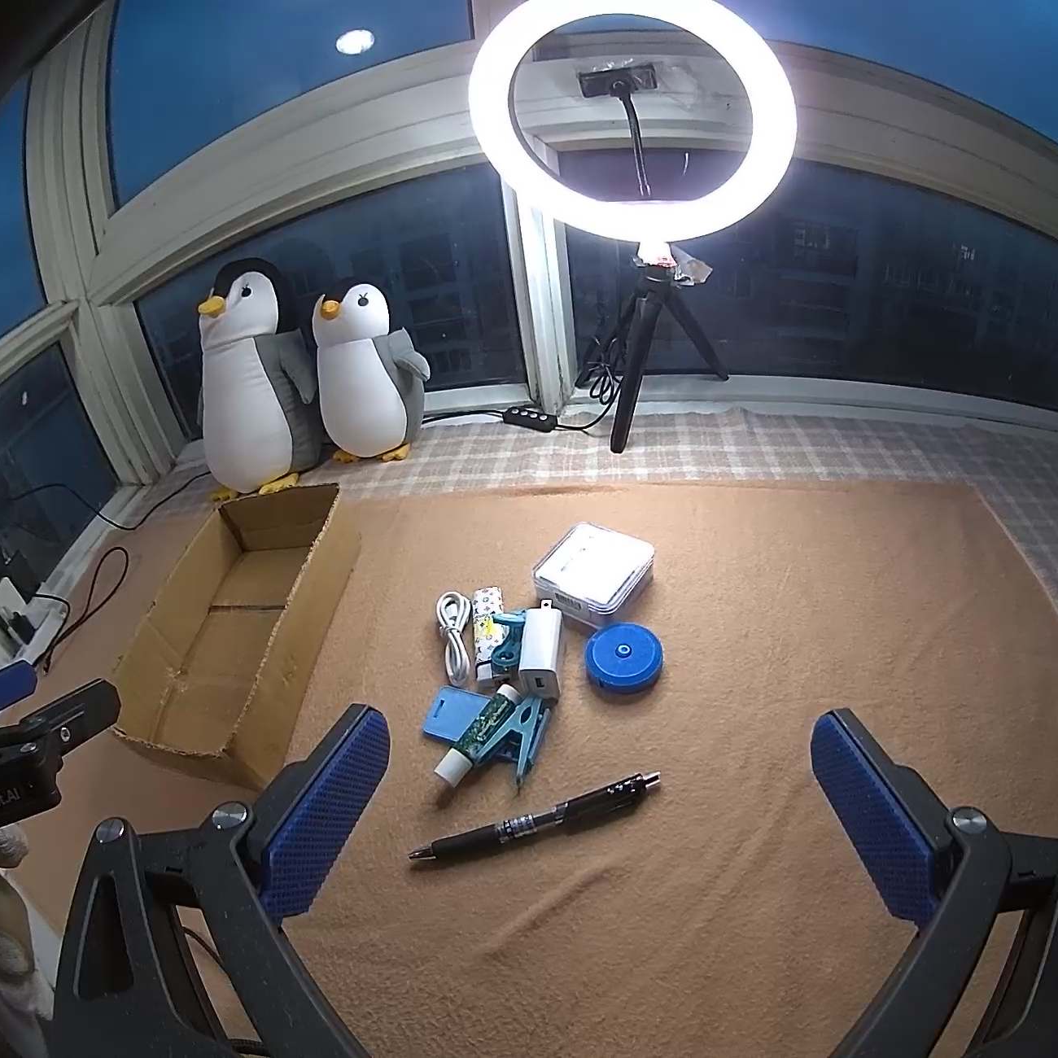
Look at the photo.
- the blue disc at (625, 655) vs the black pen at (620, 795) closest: The black pen.
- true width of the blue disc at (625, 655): 4.8 centimeters.
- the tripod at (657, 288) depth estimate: 43.4 centimeters.
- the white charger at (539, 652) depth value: 29.5 centimeters.
